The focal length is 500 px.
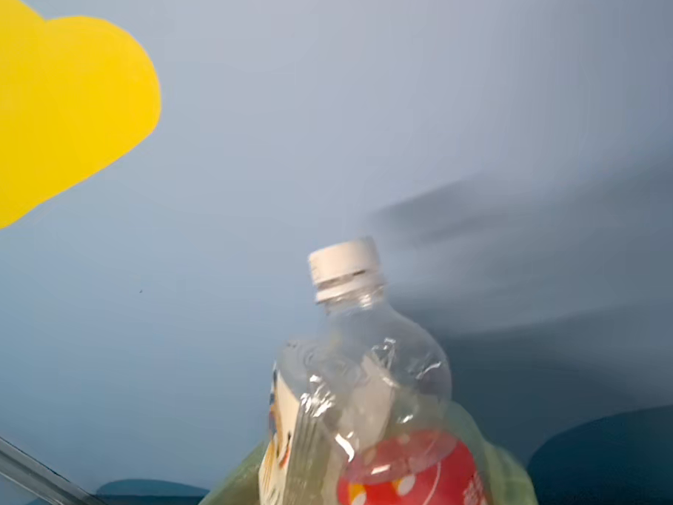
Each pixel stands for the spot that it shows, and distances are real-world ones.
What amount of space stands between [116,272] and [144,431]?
27.9cm

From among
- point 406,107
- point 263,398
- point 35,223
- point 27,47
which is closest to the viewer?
point 406,107

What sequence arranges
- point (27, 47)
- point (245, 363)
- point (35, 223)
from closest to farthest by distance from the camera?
point (27, 47) < point (35, 223) < point (245, 363)

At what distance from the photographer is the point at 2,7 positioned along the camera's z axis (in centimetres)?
25.2

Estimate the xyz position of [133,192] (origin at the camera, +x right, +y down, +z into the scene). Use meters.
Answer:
(-0.124, -0.034, 0.313)

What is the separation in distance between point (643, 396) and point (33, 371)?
1.913 feet

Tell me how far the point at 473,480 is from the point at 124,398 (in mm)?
445

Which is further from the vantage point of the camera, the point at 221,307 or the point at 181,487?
the point at 181,487

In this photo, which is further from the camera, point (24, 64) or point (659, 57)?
point (24, 64)

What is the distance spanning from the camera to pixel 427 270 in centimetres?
28.7

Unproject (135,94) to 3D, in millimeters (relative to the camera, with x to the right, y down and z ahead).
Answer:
(-103, -76, 264)

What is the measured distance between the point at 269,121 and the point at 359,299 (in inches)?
3.98

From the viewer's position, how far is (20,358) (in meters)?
0.536

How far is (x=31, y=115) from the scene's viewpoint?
29.5cm

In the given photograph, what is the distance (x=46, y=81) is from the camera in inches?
10.84

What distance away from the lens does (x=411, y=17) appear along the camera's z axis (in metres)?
0.202

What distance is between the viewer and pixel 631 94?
7.76 inches

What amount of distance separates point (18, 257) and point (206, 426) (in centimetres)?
23.2

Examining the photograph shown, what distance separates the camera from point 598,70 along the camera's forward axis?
0.195m

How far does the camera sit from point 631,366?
0.964ft

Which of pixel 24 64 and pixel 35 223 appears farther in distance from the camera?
pixel 35 223

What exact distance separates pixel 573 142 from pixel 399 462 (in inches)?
5.72

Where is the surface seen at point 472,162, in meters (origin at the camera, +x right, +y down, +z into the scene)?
(0.064, -0.039, 0.234)
